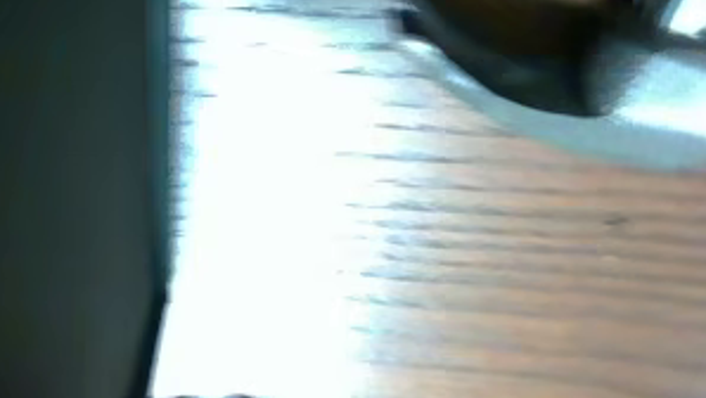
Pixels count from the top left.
From where the picture was taken, pixel (x=560, y=328) is about 159 mm away.
The depth of pixel (x=612, y=190) is 133 mm.
From the look of it, pixel (x=486, y=268) is 146 mm from the camera.
From the lens, pixel (x=605, y=76) is about 104 mm away.
Measured from the camera, pixel (x=565, y=261) is 145 mm away.
The distance from the camera to pixel (x=373, y=212) comes out to 136 mm.
Relative to the camera, pixel (x=669, y=259) sits at a depth of 145 mm.
The distance separating pixel (x=669, y=259) and pixel (x=373, y=212) is roughly 52 mm.
